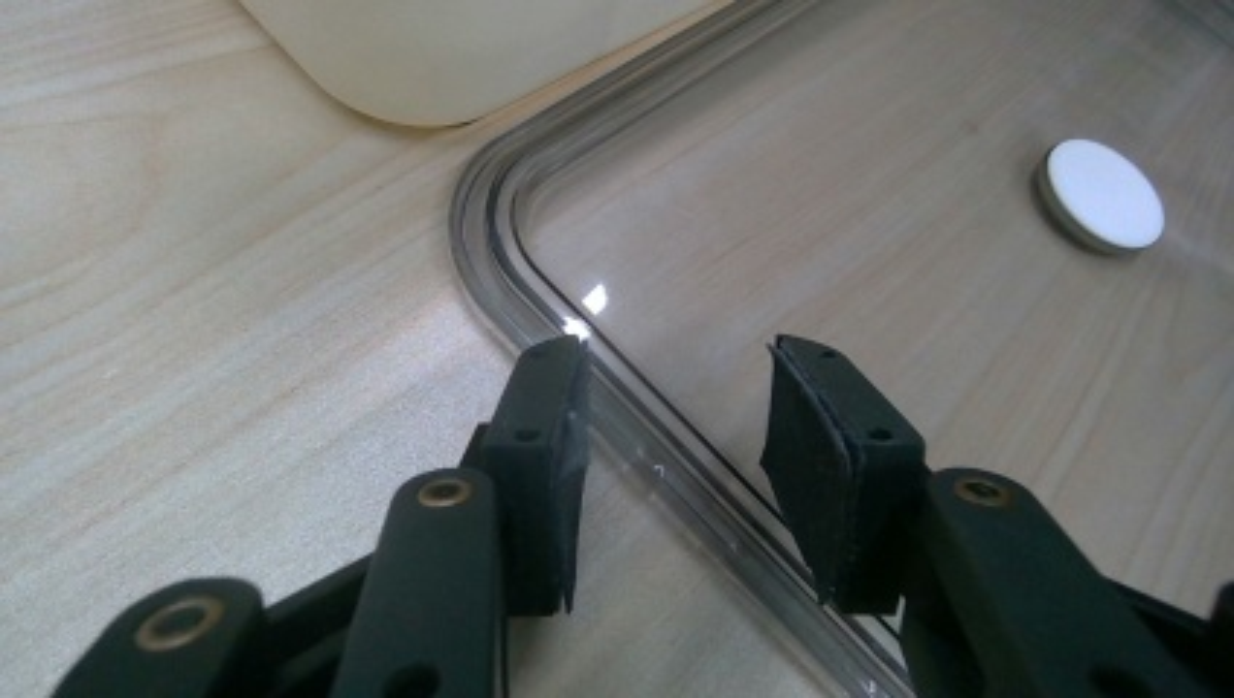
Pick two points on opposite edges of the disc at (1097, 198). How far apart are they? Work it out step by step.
True span ≈ 3.5 cm
Edge pixels: (1050, 151), (1145, 245)
Span in the image = √((1145 − 1050)² + (245 − 151)²) = 134 px
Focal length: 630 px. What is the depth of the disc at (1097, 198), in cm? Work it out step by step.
Distance from the camera = focal length × true span ÷ span in the image = 630 × 3.5 ÷ 134 = 16.5 cm
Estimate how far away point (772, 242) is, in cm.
14.4
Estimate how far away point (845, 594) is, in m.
0.076
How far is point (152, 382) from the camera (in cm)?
10.1
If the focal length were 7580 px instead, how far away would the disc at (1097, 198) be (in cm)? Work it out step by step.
Distance from the camera = focal length × true span ÷ span in the image = 7580 × 3.5 ÷ 134 = 198.0 cm
